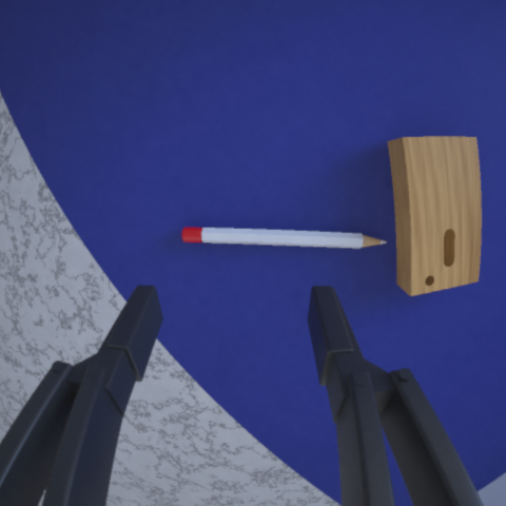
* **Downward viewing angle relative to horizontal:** 75°
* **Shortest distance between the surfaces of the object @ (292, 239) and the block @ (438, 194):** 1.0 centimetres
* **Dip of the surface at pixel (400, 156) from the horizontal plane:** 89°
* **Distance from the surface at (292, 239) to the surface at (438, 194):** 10.2 centimetres
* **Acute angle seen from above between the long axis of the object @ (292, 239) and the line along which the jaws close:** 2°
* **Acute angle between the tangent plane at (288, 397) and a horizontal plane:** 0°
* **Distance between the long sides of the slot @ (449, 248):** 1.0 centimetres
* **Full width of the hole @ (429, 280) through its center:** 0.8 centimetres
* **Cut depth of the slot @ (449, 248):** 1.4 centimetres
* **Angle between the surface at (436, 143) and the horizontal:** 0°
